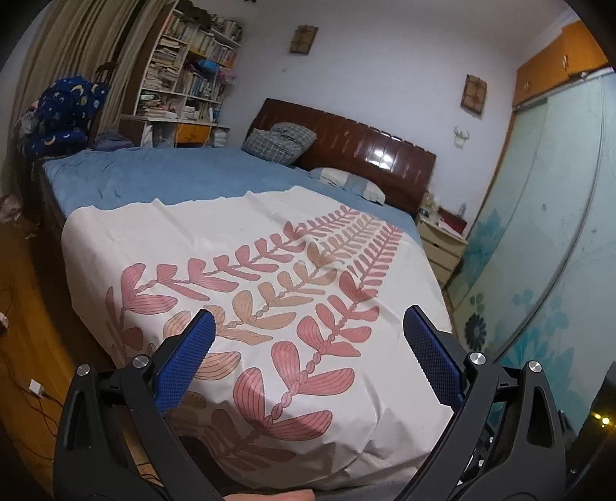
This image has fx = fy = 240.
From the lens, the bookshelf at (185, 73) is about 161 centimeters away.
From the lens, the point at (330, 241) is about 78 centimeters away.
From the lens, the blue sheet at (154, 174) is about 81 centimeters away.
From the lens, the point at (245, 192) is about 96 centimeters away.
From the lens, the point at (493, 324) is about 100 centimeters away.
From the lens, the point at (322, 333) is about 33 centimeters away.
